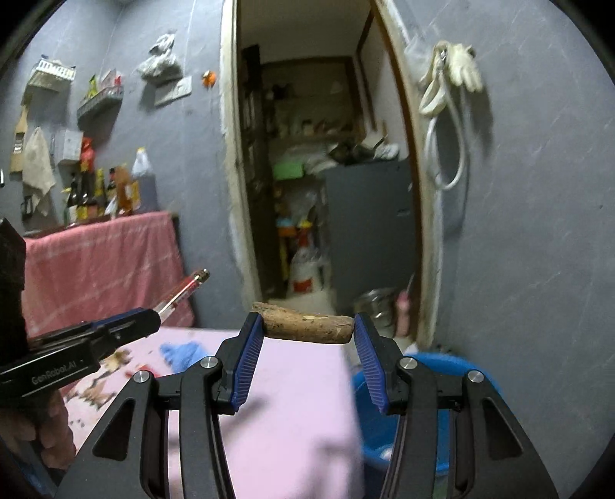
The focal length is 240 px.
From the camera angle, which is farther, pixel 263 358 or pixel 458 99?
pixel 458 99

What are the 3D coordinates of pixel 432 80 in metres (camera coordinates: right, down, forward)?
(0.429, -0.593, 0.545)

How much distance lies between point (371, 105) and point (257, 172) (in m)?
1.089

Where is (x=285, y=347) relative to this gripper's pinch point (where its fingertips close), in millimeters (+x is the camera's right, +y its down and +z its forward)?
(-34, 114, 238)

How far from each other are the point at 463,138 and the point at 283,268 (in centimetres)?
143.5

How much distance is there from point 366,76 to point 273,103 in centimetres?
86.1

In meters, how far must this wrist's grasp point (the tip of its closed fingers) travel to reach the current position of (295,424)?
0.169

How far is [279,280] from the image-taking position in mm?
1698

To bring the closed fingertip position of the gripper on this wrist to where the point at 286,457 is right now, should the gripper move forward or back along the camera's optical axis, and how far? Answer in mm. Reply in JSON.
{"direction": "forward", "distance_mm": 37}

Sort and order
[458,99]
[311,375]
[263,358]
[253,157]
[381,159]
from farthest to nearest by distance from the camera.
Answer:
[253,157] → [381,159] → [458,99] → [263,358] → [311,375]

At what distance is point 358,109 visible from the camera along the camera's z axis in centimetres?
174.1

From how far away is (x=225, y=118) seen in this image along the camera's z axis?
2.304ft

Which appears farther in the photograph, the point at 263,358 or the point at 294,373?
the point at 263,358

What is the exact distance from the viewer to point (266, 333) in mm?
117

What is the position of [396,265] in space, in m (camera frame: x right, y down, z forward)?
(0.489, 0.048, 1.199)

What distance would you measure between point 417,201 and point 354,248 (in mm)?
422

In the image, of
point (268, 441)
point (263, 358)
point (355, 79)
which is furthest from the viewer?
point (355, 79)

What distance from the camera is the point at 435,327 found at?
88.7 centimetres

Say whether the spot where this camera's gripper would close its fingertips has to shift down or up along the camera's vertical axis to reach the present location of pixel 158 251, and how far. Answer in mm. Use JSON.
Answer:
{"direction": "up", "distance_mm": 49}

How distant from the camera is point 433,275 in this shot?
83.0 cm

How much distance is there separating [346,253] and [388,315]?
1.219ft

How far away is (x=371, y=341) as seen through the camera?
0.091 meters

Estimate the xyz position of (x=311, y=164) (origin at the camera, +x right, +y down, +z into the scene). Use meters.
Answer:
(0.052, -0.748, 1.843)

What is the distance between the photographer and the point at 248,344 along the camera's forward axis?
90 millimetres

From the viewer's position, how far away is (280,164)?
5.959 feet

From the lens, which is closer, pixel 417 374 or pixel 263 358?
pixel 417 374

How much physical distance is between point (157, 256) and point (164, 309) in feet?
1.854
